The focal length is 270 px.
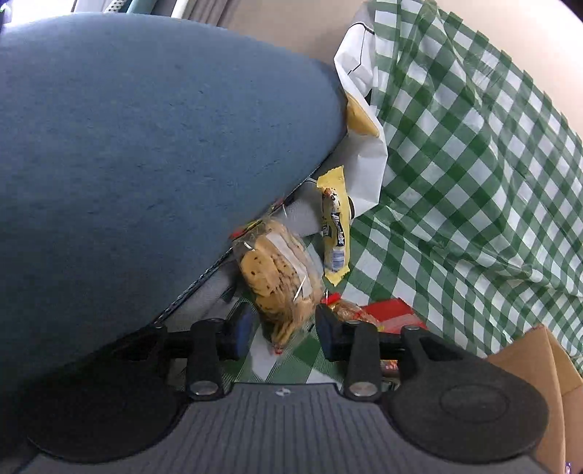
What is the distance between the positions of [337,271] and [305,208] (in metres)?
0.075

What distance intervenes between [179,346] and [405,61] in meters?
0.439

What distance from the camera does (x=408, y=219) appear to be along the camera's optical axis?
16.60 inches

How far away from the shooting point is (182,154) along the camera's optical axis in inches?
3.71

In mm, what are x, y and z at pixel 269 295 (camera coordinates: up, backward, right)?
(-37, -191, -11)

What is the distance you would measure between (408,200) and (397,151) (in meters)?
0.087

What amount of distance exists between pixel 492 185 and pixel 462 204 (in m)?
0.064

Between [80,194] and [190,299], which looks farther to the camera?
[190,299]

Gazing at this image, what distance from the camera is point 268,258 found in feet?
0.613

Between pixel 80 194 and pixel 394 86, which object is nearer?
pixel 80 194

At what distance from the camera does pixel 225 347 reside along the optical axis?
0.091m

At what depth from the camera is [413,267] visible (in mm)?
361

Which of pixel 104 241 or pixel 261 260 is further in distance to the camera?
pixel 261 260

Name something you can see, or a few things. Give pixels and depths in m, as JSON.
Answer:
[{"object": "green checked cloth", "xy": [473, 182], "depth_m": 0.354}, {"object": "blue cushion", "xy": [146, 146], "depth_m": 0.077}]

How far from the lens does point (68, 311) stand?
0.211 ft

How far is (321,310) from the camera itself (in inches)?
5.08

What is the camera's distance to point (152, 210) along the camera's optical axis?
3.47 inches

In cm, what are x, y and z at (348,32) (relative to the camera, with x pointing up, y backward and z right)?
(29.1, -28.2, 8.7)
